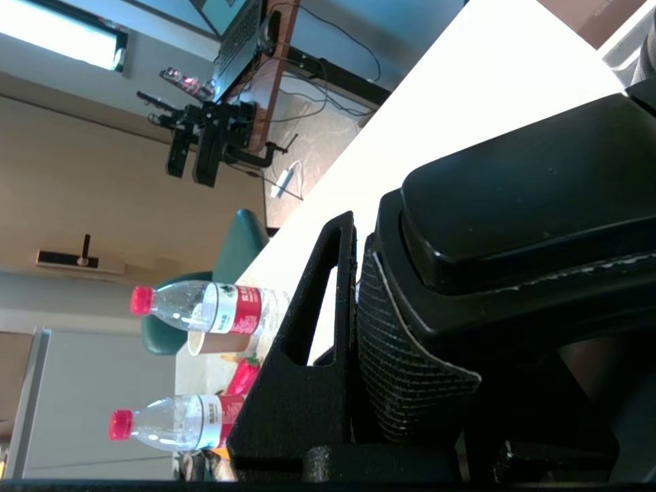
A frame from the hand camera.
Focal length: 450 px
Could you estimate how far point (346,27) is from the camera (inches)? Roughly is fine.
65 inches

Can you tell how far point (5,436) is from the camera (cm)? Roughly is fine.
201 centimetres

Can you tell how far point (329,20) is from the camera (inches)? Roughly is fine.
64 inches

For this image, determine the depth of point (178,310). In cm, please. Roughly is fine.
56 centimetres

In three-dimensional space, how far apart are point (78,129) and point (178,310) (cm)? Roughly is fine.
266 centimetres

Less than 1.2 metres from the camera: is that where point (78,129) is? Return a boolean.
false

